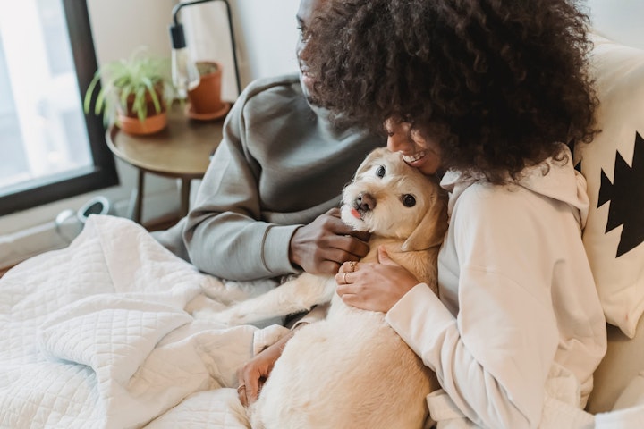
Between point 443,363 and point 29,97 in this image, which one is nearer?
point 443,363

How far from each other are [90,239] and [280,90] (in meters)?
0.61

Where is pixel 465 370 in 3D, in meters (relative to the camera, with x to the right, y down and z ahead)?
(0.21, 0.22, 0.95)

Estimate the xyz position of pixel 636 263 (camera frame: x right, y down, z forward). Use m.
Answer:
(0.49, 0.08, 1.01)

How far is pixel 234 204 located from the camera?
155 cm

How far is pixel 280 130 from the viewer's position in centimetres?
156

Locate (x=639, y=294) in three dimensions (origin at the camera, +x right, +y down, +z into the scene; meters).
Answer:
(0.50, 0.13, 1.03)

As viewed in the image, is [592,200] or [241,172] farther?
[241,172]

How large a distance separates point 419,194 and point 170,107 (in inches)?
59.2

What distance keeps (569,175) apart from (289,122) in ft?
2.48

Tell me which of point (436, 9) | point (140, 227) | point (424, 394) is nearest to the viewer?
point (436, 9)

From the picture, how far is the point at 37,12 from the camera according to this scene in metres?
2.43

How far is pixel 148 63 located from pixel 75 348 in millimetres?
1290

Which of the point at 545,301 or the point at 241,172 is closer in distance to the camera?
the point at 545,301

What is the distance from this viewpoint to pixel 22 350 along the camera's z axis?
1392 millimetres

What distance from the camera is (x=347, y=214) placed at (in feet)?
3.94

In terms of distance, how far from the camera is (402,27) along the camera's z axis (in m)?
0.88

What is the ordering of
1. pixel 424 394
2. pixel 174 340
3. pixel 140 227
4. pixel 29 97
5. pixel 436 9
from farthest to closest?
pixel 29 97 > pixel 140 227 > pixel 174 340 > pixel 424 394 > pixel 436 9

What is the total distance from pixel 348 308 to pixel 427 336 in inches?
7.4

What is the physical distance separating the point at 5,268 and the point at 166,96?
0.94 metres

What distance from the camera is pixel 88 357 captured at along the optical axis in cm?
122

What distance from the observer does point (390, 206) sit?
3.80 ft

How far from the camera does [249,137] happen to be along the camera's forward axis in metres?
1.54
